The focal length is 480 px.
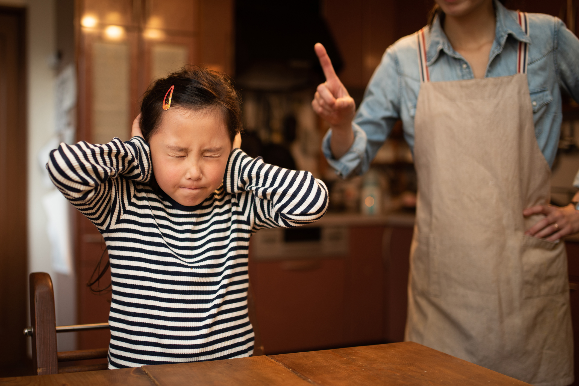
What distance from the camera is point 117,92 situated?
2.33m

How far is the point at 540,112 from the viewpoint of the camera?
1.04 metres

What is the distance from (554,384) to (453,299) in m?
0.27

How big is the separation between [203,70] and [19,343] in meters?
2.57

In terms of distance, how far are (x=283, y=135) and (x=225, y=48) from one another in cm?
79

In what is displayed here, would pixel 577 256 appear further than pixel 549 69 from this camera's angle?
Yes

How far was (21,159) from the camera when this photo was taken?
2.79 meters

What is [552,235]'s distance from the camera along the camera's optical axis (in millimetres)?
1035

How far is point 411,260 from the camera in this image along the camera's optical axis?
1.19 meters

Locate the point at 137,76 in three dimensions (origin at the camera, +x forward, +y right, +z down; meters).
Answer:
(2.37, -0.75, -0.58)

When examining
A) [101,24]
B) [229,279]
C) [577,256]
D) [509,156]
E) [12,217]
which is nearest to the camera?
[229,279]

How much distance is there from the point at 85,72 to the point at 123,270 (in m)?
1.73

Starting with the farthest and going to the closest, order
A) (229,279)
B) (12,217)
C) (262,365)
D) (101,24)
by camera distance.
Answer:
(12,217) → (101,24) → (229,279) → (262,365)

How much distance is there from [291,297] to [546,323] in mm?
1697

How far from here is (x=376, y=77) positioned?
120cm

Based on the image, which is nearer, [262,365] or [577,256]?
[262,365]

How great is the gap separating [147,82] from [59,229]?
89 cm

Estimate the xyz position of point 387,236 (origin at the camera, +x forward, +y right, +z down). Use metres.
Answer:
(2.84, 0.58, 0.26)

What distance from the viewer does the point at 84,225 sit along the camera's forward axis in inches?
88.5

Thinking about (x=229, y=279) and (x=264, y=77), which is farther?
(x=264, y=77)

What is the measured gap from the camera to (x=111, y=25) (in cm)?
230

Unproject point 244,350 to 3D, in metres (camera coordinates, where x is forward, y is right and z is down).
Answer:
(0.87, -0.08, 0.29)

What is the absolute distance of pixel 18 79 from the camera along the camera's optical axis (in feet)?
9.18
